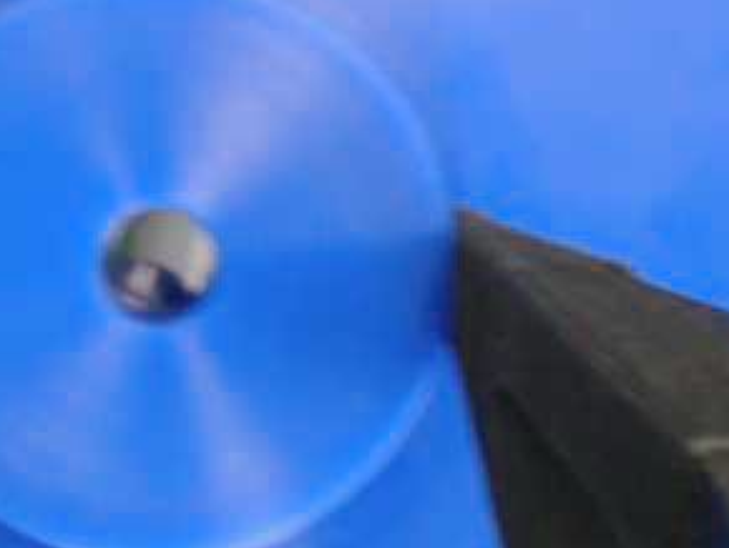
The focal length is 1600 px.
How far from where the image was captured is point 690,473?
9.9 cm

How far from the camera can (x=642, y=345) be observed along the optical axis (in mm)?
120

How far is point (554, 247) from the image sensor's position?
0.485 ft

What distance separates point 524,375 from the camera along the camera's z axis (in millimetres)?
134

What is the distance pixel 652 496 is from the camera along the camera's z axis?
0.11 m

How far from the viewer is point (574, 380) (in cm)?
12.0

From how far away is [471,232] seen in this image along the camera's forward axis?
0.502 feet
